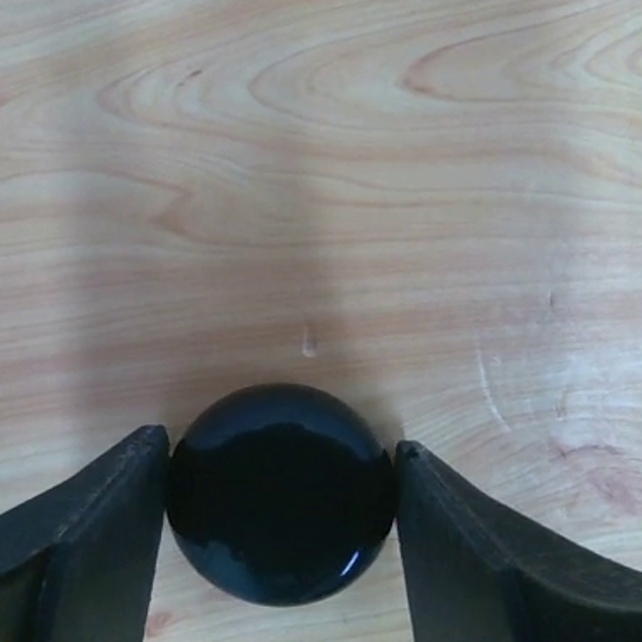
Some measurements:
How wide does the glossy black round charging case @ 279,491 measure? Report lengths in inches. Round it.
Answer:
2 inches
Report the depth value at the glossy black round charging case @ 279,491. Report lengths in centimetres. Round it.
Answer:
13 centimetres
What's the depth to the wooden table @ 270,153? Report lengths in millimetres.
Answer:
140 millimetres
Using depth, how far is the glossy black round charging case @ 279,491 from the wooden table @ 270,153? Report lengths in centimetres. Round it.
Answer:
7 centimetres
